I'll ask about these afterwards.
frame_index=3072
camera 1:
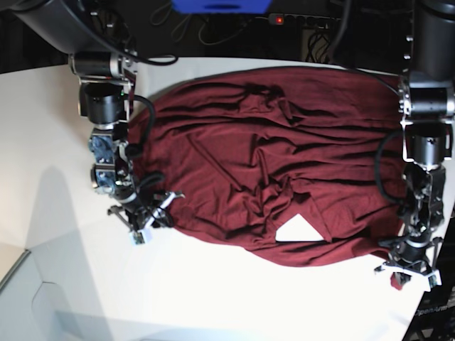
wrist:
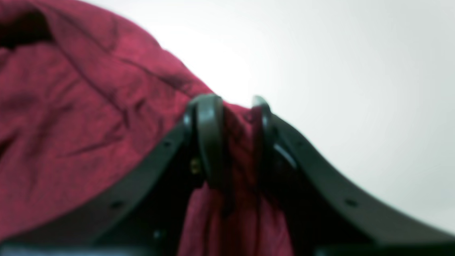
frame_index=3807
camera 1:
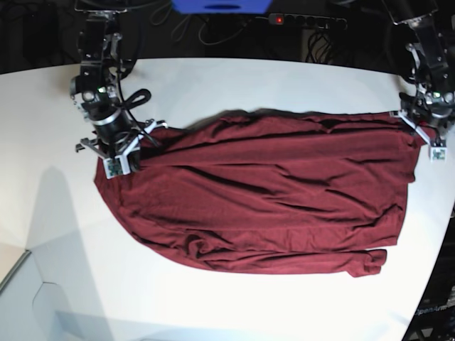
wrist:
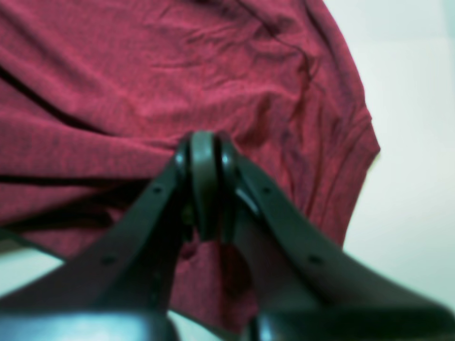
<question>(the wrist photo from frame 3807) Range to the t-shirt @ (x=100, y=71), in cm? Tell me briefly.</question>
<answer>17.5 centimeters.</answer>
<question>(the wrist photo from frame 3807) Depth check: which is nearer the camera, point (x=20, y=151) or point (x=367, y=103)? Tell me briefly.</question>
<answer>Point (x=20, y=151) sits closer.</answer>
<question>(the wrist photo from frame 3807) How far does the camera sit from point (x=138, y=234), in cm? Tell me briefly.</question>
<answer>6.3 centimeters from the camera.</answer>
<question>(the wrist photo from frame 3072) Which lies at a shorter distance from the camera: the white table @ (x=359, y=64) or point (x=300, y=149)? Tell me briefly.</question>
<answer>Point (x=300, y=149).</answer>
